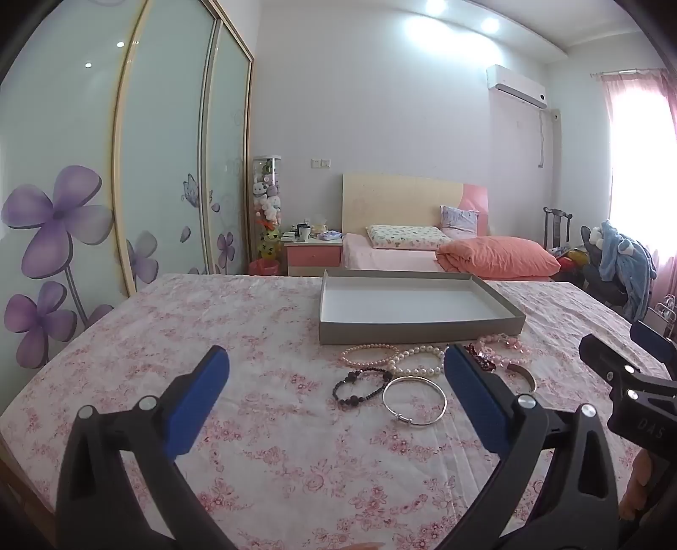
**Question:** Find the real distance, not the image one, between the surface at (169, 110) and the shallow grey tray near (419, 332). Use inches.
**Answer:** 56.5 in

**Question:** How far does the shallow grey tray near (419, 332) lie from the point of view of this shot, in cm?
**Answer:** 33.2 cm

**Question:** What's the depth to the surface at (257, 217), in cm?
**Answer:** 214.1 cm

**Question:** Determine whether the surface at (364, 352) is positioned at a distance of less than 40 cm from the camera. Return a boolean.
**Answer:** True

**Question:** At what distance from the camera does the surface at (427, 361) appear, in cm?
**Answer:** 30.3 cm

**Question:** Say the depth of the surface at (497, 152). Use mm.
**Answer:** 2170 mm

